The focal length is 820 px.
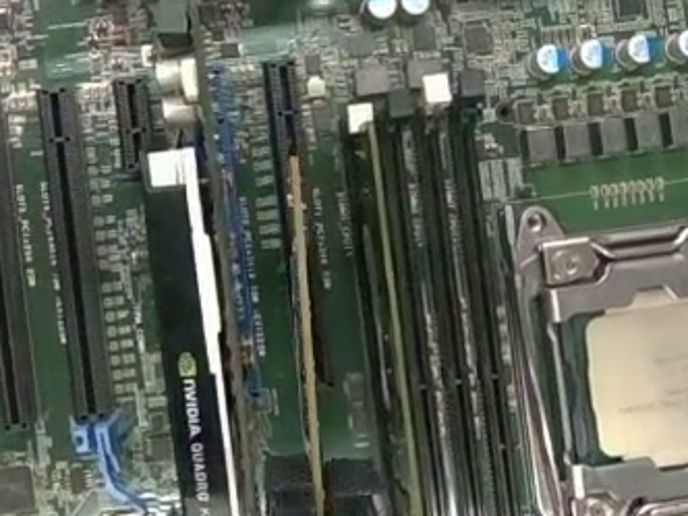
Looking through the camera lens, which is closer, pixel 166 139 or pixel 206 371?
pixel 206 371

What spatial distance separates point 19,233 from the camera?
21.9 cm

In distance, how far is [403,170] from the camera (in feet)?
0.757

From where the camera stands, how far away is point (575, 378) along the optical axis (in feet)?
0.792

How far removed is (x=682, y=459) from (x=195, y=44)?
0.182m

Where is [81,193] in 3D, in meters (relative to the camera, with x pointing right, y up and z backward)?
(-0.072, 0.018, -0.220)

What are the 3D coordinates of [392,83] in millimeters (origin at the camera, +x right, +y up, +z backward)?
(13, 49, -230)

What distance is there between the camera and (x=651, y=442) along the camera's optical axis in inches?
9.53

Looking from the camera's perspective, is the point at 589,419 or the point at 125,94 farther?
the point at 589,419

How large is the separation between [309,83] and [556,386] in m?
0.109

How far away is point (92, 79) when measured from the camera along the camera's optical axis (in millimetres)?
220

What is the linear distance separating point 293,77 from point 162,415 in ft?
0.326

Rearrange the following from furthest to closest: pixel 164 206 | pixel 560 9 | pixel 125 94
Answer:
1. pixel 560 9
2. pixel 125 94
3. pixel 164 206

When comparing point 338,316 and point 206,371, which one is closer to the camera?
point 206,371

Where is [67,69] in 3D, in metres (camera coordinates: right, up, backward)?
(-0.077, 0.052, -0.219)

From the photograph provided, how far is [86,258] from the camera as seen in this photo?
0.221m

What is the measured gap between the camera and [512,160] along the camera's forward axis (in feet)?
0.781

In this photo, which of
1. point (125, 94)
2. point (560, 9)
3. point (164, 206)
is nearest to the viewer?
point (164, 206)

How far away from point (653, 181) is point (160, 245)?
15.2 centimetres

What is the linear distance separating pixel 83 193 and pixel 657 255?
0.162 metres

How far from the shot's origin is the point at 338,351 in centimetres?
23.4

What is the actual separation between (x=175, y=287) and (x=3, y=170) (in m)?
0.086

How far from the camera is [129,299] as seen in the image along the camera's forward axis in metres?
0.224
